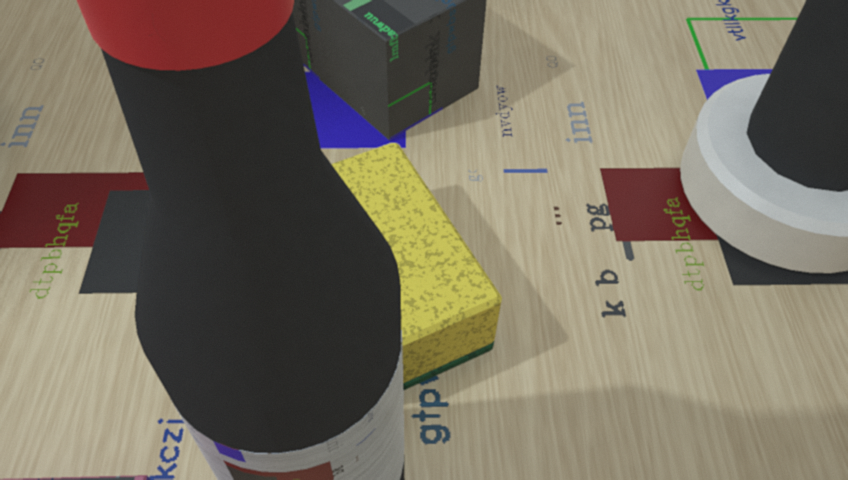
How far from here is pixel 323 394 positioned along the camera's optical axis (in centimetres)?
15.6

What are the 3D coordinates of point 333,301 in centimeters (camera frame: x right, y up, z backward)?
(-1.8, -1.2, -14.7)

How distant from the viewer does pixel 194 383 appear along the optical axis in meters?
0.152

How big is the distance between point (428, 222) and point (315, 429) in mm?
153

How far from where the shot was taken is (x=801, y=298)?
337 millimetres

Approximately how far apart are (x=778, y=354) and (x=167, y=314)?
268mm

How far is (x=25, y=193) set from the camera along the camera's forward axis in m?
0.368

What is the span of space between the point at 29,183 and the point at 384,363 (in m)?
0.281

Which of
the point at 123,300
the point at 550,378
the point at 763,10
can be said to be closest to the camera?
the point at 550,378

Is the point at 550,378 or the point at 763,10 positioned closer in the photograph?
the point at 550,378

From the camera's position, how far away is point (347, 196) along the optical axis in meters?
0.151

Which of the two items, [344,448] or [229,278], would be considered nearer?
[229,278]

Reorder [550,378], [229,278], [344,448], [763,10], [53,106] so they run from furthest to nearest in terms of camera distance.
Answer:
1. [763,10]
2. [53,106]
3. [550,378]
4. [344,448]
5. [229,278]

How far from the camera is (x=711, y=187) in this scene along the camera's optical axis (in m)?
0.345

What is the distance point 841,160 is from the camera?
0.315m

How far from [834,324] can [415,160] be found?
20.8 cm

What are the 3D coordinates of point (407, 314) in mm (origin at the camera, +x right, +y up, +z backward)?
(-6, -28, -282)

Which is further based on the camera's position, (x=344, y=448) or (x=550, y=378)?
(x=550, y=378)

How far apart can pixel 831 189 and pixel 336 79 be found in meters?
0.246

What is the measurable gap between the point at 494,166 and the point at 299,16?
0.431 feet

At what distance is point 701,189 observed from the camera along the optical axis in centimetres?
35.3

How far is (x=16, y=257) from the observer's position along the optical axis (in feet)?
1.131

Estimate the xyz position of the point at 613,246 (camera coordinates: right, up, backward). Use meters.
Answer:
(0.089, -0.003, -0.353)
